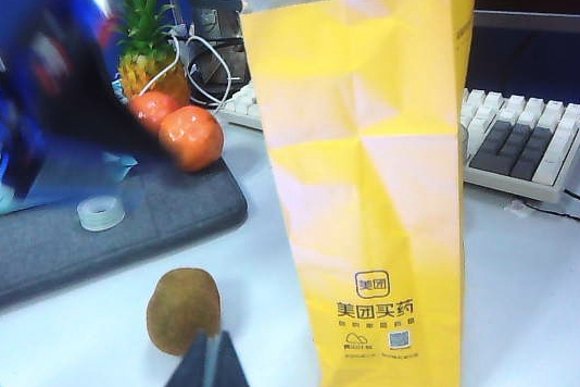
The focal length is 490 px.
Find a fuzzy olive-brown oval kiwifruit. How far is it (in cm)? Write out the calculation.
Position in the image: (184, 302)
Opposite edges: (147, 311), (219, 311)
Size in the image = 219 - 147 = 72 px
Actual size: about 5.8 cm
Distance = focal length * actual size / size in the image = 490 * 5.8 / 72 = 39.5 cm
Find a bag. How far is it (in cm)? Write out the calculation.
Position in the image: (357, 36)
Opposite edges: (271, 164), (459, 171)
Size in the image = sqrt((459 - 271)^2 + (171 - 164)^2) = 188 px
Actual size: about 9.5 cm
Distance = focal length * actual size / size in the image = 490 * 9.5 / 188 = 24.8 cm
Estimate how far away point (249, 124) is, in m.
0.707
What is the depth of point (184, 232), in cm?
51.5
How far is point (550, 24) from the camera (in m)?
0.446
